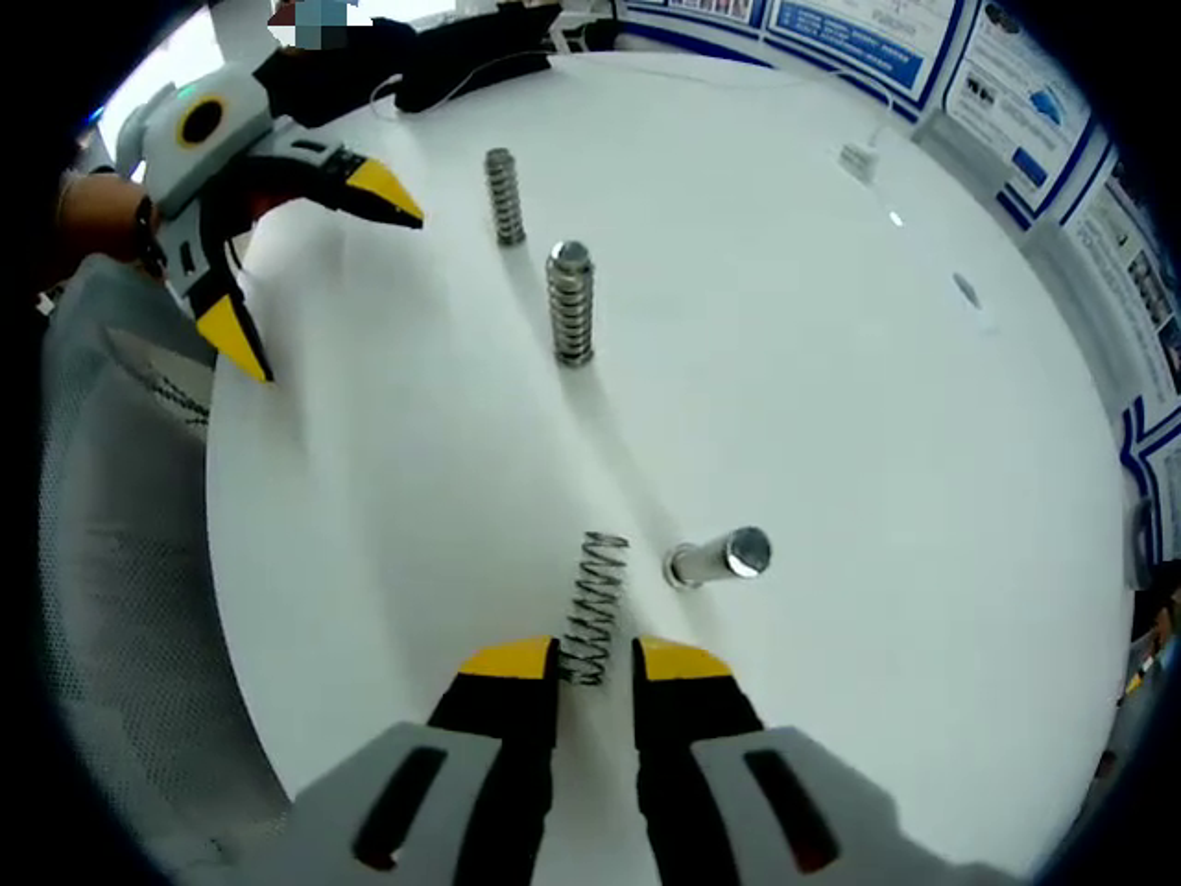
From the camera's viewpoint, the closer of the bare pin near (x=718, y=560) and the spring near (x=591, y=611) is the bare pin.
